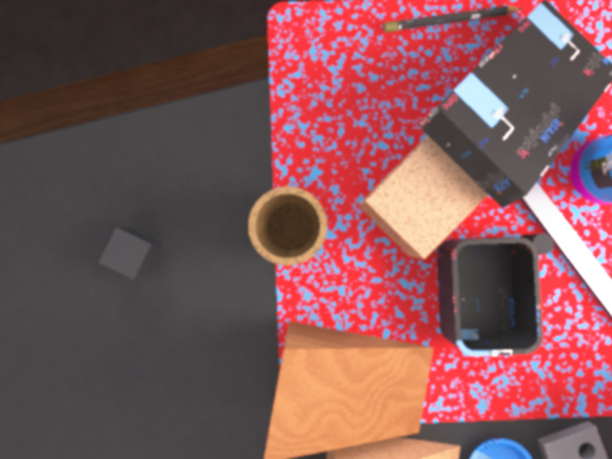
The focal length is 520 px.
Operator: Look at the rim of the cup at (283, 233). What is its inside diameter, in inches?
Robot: ~1.8 inches
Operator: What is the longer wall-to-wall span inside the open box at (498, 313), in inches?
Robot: ~3.1 inches
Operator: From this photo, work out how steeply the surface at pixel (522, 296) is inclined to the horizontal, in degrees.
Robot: ~90°
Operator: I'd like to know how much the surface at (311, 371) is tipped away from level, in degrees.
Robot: ~42°
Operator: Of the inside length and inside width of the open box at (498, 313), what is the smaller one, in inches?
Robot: ~2.2 inches
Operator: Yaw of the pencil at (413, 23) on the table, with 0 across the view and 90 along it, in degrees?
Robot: ~8°
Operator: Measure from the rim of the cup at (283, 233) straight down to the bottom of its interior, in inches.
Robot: ~2.8 inches
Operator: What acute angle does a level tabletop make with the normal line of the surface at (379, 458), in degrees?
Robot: ~0°
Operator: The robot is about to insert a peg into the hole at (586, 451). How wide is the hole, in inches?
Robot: ~0.5 inches
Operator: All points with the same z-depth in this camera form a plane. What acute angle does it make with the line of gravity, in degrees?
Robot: ~89°
